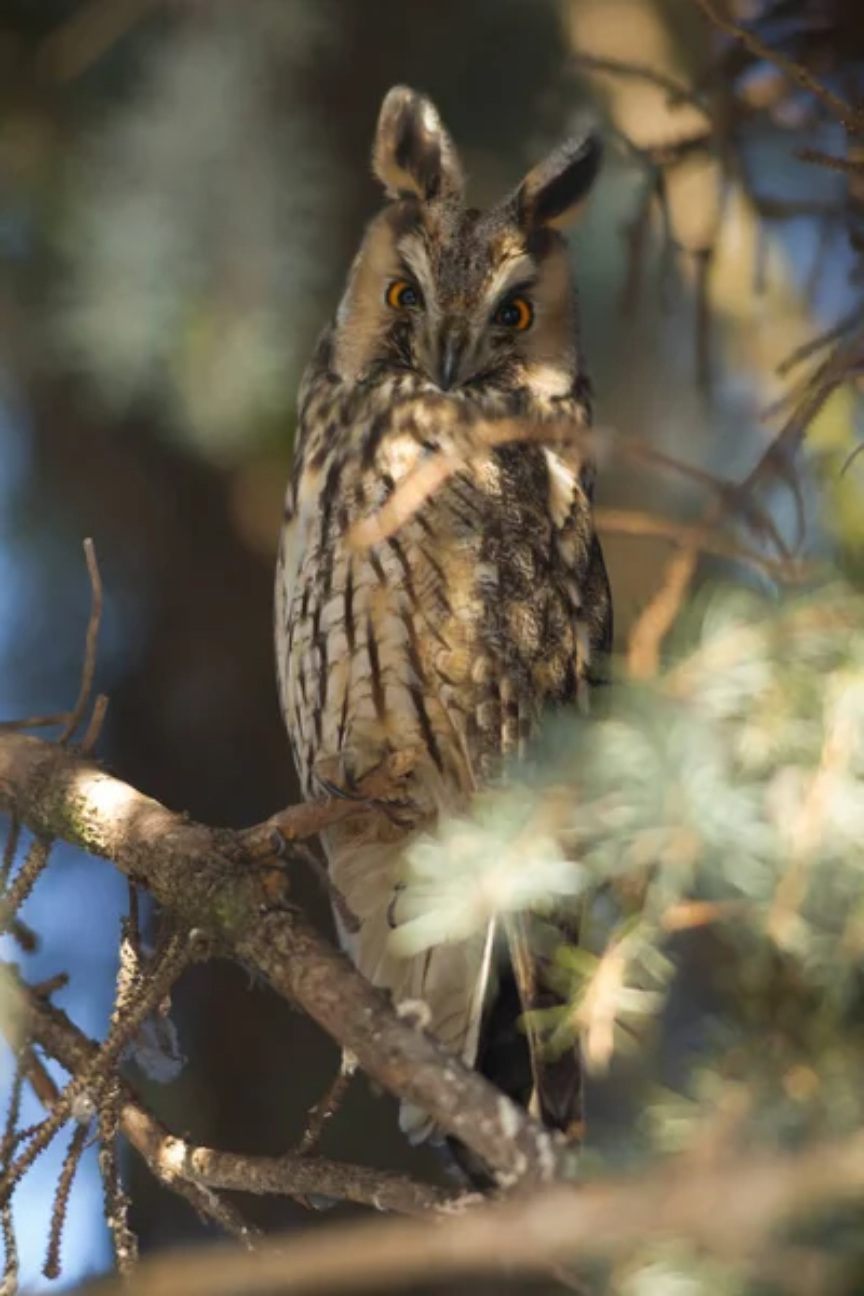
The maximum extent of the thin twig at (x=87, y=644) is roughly 70mm.
